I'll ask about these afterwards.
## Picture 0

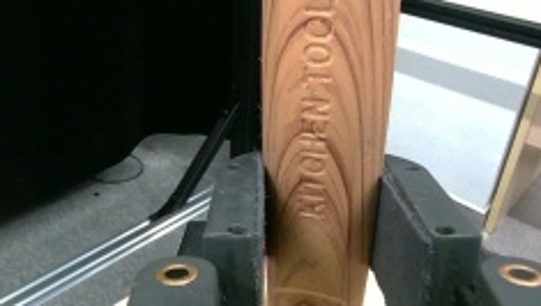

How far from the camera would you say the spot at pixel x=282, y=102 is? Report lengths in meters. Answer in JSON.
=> {"estimate_m": 0.09}
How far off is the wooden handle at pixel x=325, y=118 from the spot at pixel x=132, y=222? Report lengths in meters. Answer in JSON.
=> {"estimate_m": 1.51}
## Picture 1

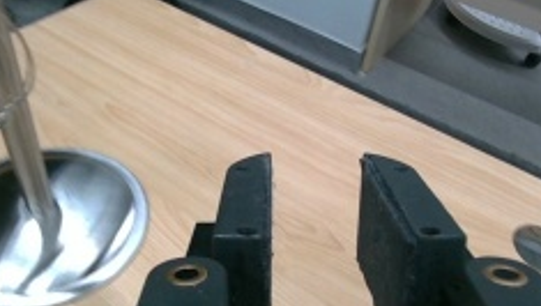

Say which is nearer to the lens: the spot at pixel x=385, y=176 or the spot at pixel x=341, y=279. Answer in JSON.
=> {"estimate": "spot at pixel x=385, y=176"}
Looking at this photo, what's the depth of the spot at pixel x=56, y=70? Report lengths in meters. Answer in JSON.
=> {"estimate_m": 0.50}
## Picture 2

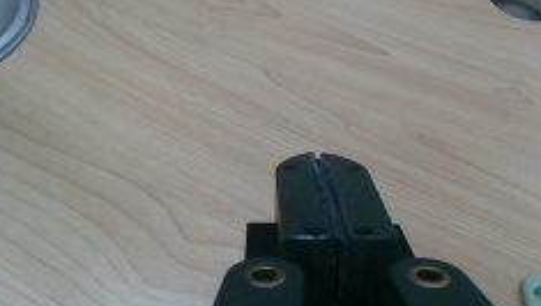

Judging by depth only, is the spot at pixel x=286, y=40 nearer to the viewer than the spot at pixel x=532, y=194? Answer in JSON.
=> {"estimate": false}
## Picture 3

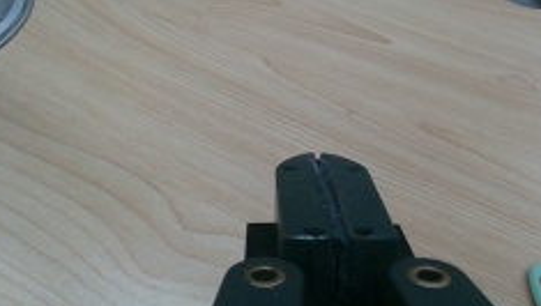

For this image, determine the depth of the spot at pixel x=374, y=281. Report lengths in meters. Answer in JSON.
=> {"estimate_m": 0.08}
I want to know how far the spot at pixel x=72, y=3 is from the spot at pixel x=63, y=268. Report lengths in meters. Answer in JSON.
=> {"estimate_m": 0.18}
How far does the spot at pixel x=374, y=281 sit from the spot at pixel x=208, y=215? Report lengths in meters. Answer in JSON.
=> {"estimate_m": 0.14}
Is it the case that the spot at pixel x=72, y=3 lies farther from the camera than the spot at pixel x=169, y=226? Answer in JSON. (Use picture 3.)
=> {"estimate": true}
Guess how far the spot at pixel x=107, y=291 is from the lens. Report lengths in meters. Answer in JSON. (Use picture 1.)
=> {"estimate_m": 0.33}
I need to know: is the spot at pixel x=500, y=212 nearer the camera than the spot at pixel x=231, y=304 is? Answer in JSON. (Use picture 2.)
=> {"estimate": false}
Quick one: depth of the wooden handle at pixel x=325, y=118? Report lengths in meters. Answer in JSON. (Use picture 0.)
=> {"estimate_m": 0.09}
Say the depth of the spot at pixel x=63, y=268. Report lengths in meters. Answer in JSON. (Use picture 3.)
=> {"estimate_m": 0.20}
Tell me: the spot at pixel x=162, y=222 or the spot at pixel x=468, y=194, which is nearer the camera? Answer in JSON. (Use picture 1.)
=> {"estimate": "spot at pixel x=162, y=222"}
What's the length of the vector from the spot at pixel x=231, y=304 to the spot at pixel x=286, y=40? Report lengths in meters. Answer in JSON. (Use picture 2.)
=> {"estimate_m": 0.25}
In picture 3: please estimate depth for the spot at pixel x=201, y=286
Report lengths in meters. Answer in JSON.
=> {"estimate_m": 0.20}
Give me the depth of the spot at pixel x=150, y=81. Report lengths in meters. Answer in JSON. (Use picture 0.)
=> {"estimate_m": 1.59}
